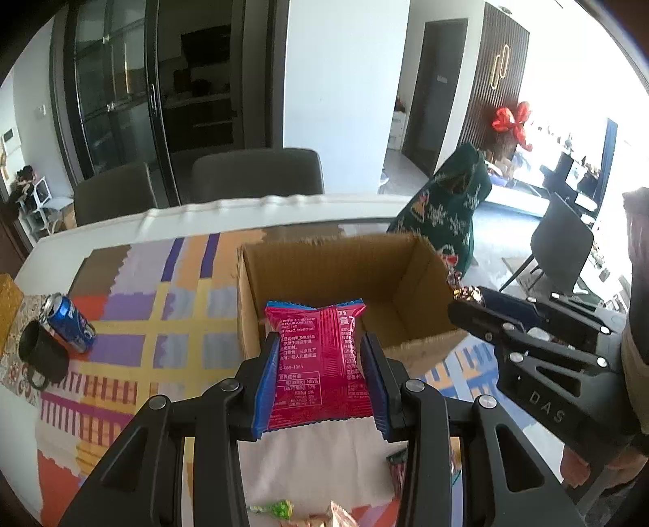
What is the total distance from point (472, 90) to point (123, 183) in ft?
8.738

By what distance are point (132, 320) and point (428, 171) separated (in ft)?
10.544

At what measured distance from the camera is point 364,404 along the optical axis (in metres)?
0.094

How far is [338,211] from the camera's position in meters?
0.602

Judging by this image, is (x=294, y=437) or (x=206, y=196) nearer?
(x=294, y=437)

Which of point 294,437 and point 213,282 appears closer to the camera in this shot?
point 294,437

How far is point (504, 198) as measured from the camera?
6.612 ft

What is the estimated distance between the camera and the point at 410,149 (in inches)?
121.79

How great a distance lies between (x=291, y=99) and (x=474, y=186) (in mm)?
1073

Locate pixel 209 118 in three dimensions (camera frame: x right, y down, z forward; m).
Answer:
(-1.412, -1.980, 2.445)

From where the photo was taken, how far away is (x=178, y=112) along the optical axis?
7.439 feet

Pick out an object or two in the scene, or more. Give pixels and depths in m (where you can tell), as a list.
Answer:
- black mug (41, 356)
- blue soda can (67, 322)
- pink snack packet (320, 360): 0.102 m
- open cardboard box (409, 259): 0.334 m

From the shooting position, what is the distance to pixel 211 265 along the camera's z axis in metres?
0.448

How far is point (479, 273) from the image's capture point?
48.6cm

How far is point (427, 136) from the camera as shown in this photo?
2.718 meters

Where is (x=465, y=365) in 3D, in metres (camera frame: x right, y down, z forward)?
(0.234, 0.146, 0.338)

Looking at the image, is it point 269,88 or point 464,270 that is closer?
point 464,270

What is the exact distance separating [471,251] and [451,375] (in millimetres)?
234
